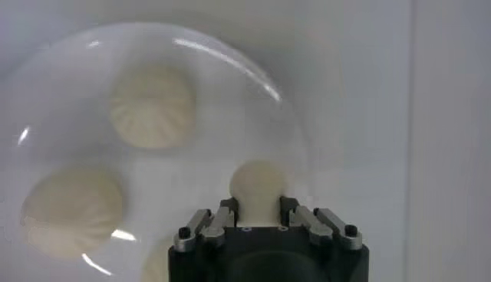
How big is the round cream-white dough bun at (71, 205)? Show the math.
Actual size ≈ 8.1 cm
Endpoints: (71, 168), (71, 257)
Size in the image = 257 - 168 = 89 px
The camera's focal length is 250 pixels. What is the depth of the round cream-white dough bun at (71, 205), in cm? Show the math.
Distance = focal length * actual size / size in the image = 250 * 8.1 / 89 = 22.8 cm
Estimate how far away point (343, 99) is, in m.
0.31
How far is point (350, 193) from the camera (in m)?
0.32
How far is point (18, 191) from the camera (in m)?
0.23
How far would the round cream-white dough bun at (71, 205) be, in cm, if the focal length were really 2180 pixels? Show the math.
Distance = focal length * actual size / size in the image = 2180 * 8.1 / 89 = 198.4 cm
